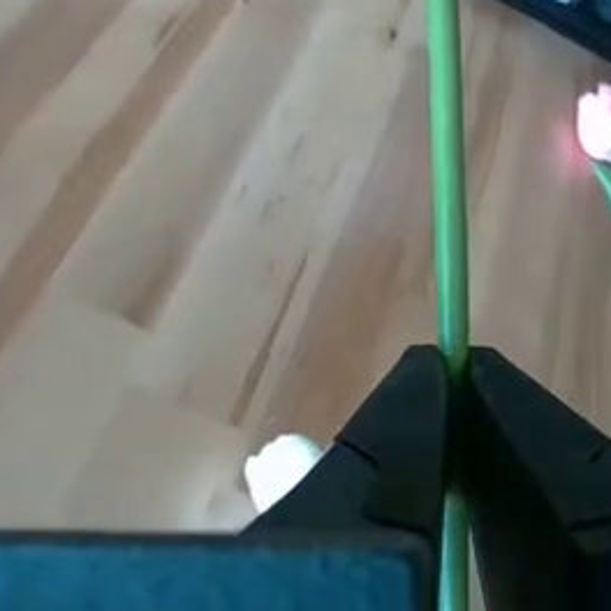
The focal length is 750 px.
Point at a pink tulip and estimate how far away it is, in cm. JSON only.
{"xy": [605, 123], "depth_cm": 45.3}
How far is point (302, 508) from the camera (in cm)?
6.1
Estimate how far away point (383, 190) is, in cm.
38.3
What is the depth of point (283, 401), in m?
0.303
